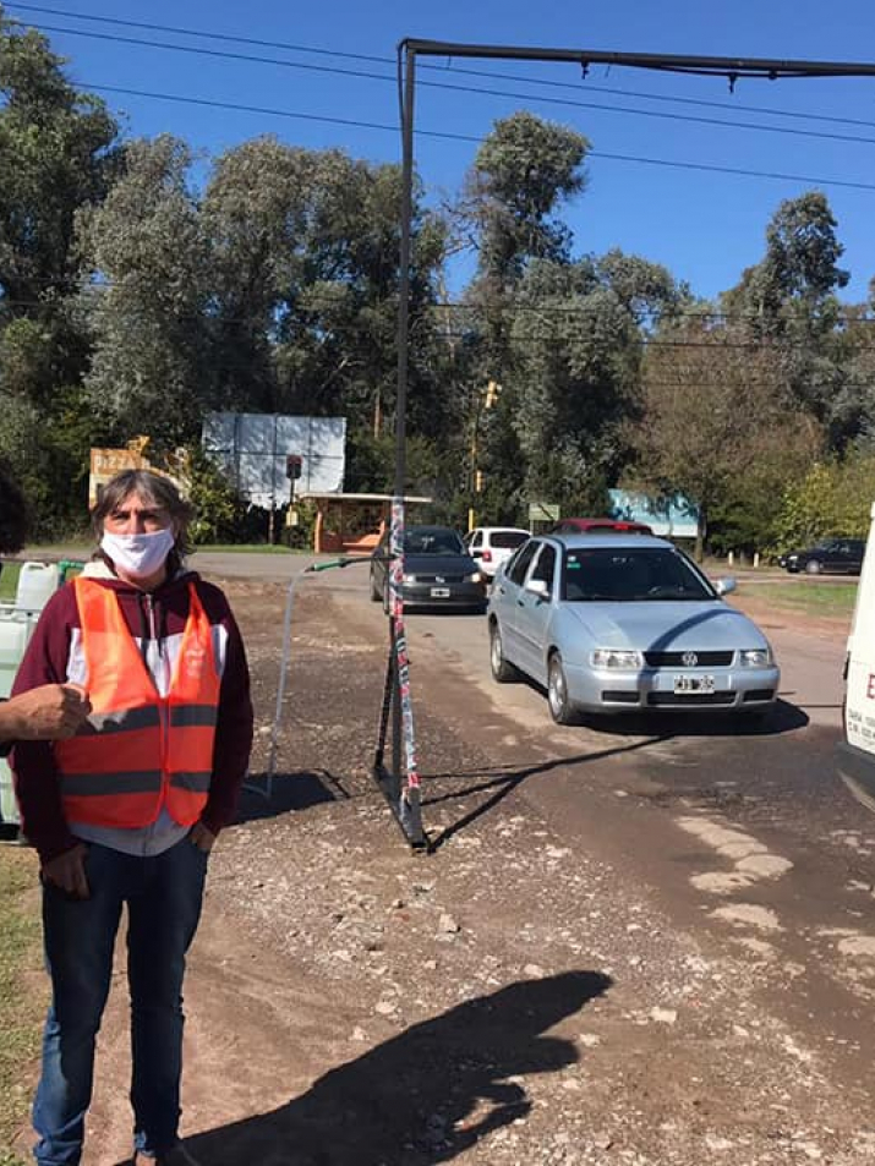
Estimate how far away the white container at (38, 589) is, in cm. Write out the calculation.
Edges: (37, 561), (37, 611)
Real span ≈ 27.5 cm
Span in the image = 611 - 561 = 50 px
Focal length ≈ 1150 px
Distance from the camera = focal length · real span / span in the image = 1150 · 27.5 / 50 = 632.5 cm
